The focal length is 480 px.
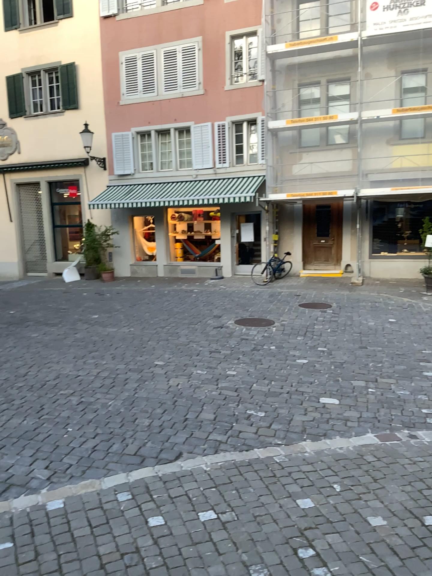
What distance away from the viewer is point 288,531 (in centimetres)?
293

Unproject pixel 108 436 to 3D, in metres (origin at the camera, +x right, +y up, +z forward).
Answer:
(-0.96, -1.38, 4.29)

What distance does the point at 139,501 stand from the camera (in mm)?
3299

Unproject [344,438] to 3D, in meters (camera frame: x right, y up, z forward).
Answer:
(1.14, -1.38, 4.23)

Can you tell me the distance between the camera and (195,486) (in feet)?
11.5

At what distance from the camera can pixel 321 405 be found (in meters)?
4.97

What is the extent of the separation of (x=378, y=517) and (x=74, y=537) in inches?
74.9

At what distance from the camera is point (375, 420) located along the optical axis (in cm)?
458

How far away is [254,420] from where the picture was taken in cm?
462

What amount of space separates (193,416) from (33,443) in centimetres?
147

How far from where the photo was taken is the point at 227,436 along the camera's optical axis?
14.1 ft

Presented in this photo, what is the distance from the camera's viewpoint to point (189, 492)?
340cm

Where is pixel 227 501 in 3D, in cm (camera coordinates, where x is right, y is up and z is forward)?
(8, -150, 327)

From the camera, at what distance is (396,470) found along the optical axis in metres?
3.67
